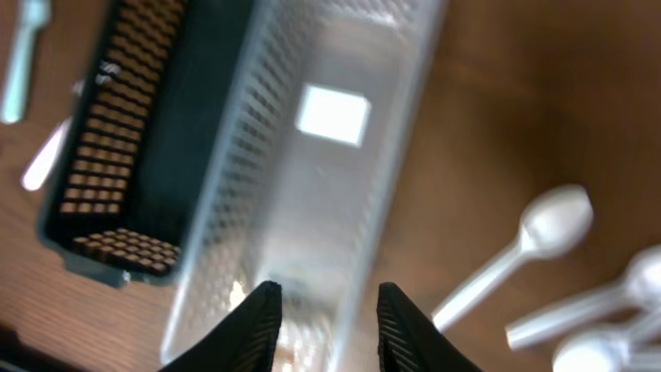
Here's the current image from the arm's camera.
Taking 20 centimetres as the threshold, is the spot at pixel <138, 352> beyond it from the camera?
yes
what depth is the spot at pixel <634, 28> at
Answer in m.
0.297 metres
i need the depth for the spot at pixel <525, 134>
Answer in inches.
11.9 inches
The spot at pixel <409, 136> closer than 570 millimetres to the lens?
yes
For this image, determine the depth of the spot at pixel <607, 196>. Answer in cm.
29.0 centimetres
